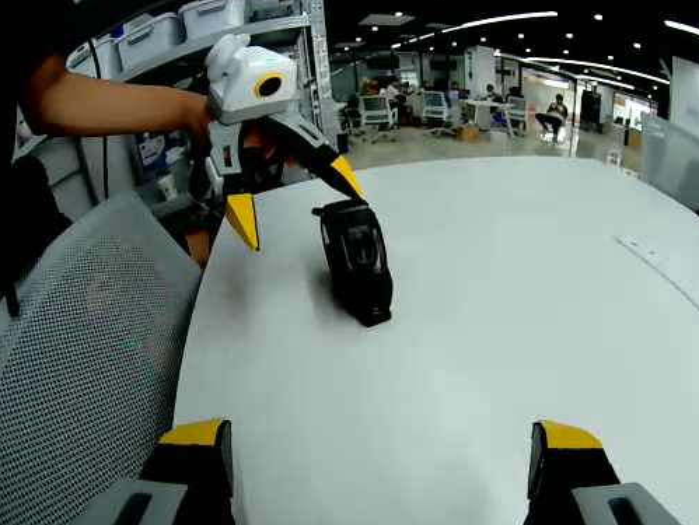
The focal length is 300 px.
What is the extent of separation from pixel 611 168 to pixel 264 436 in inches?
42.59

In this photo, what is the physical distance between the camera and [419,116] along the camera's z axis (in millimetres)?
4539

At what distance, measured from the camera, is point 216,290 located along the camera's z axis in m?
0.317

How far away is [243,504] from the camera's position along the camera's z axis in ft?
0.411

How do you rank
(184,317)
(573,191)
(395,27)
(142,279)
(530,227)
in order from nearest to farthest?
1. (142,279)
2. (184,317)
3. (530,227)
4. (573,191)
5. (395,27)

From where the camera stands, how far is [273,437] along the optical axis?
0.165 meters

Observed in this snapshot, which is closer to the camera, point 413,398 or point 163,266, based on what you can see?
point 413,398

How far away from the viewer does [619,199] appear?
1.406 ft

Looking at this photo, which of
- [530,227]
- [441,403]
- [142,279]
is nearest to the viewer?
[441,403]

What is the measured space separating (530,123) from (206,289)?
213.27 inches

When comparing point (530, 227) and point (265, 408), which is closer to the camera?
point (265, 408)

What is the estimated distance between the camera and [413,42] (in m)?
4.499

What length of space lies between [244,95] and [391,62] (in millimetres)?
5840

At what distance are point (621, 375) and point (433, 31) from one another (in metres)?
6.130

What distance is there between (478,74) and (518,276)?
19.036 feet

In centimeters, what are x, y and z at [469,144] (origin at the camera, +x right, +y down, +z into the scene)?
(162.4, -166.1, 363.9)

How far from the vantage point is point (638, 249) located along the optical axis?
0.278 metres

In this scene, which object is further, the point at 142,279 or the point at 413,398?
the point at 142,279

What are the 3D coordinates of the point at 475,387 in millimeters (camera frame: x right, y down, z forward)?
(85, 86, 178)

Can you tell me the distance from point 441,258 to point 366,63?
5828mm

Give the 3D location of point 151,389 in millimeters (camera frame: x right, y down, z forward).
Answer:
(-189, 114, 214)

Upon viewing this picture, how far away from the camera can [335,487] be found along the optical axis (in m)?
0.135

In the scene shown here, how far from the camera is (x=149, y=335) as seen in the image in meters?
0.246
